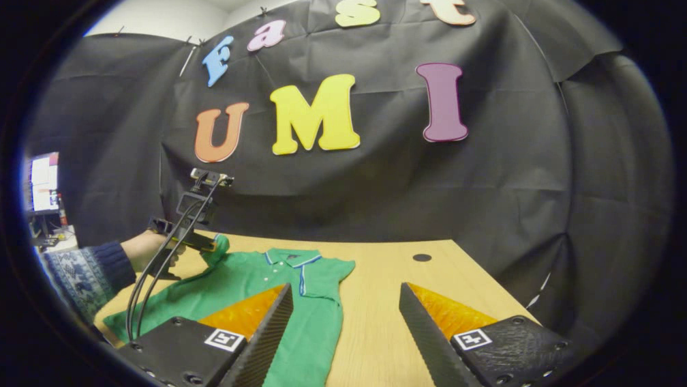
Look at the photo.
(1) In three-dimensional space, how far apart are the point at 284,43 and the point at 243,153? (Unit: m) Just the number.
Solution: 0.615
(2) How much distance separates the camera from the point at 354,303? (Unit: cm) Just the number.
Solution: 37.9
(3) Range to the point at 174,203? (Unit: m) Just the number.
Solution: 0.923
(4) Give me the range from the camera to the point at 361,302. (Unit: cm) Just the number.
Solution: 38.0
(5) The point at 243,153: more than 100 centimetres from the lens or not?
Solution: No.
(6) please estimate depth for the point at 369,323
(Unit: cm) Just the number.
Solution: 31.1
